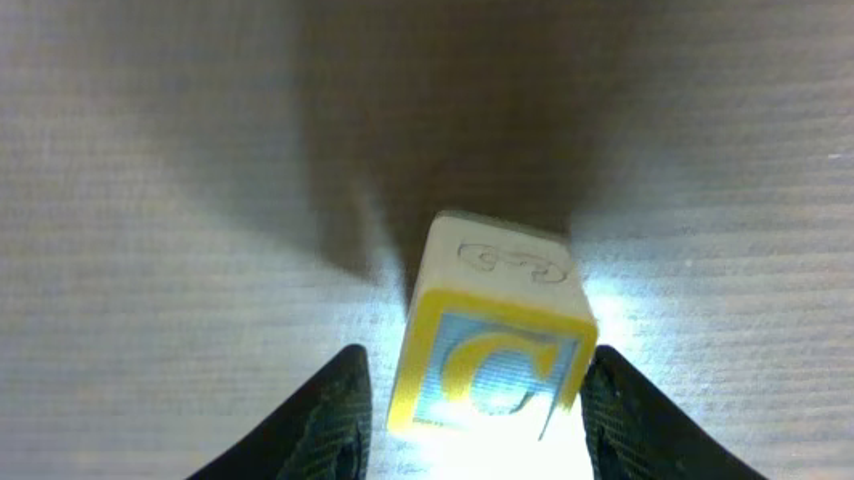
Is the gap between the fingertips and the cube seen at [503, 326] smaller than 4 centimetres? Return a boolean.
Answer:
true
